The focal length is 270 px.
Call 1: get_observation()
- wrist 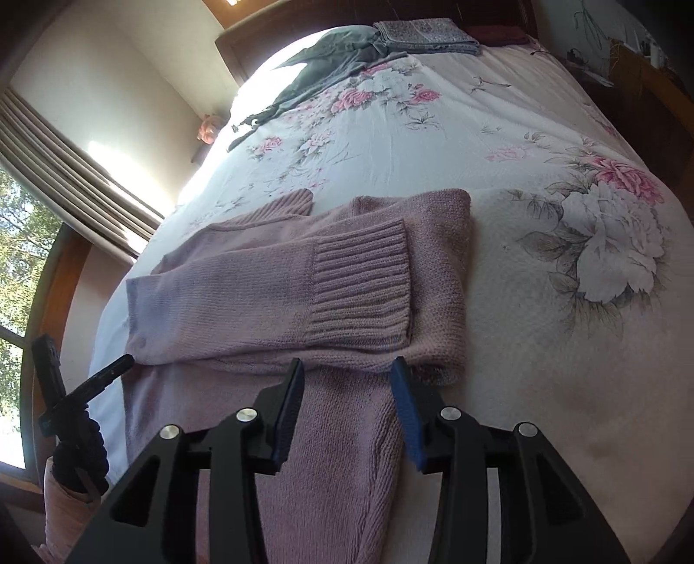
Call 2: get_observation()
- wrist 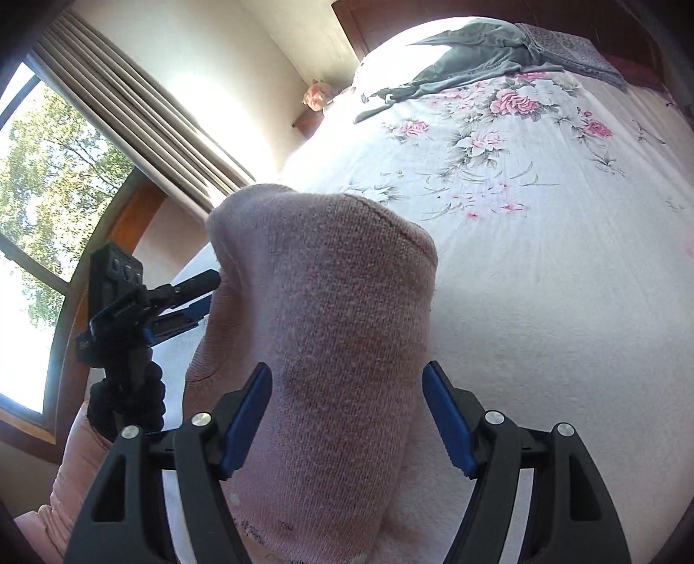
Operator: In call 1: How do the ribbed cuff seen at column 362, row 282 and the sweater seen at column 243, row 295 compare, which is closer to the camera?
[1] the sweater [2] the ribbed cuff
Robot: [2] the ribbed cuff
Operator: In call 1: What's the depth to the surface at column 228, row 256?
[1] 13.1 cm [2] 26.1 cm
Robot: [2] 26.1 cm
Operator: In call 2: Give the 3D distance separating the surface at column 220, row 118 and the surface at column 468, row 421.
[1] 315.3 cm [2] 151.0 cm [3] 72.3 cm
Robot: [2] 151.0 cm
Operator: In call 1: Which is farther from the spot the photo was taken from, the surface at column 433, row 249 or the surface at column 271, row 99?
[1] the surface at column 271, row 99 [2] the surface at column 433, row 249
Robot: [1] the surface at column 271, row 99
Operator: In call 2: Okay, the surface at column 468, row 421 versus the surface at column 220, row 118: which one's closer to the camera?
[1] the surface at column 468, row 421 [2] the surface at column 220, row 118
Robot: [1] the surface at column 468, row 421
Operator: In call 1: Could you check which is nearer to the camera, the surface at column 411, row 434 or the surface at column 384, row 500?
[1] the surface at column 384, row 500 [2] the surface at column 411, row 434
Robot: [2] the surface at column 411, row 434
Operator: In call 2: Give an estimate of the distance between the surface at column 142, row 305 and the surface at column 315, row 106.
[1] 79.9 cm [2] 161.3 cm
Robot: [2] 161.3 cm
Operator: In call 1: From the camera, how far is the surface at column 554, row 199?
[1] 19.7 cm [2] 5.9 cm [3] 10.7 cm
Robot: [1] 19.7 cm
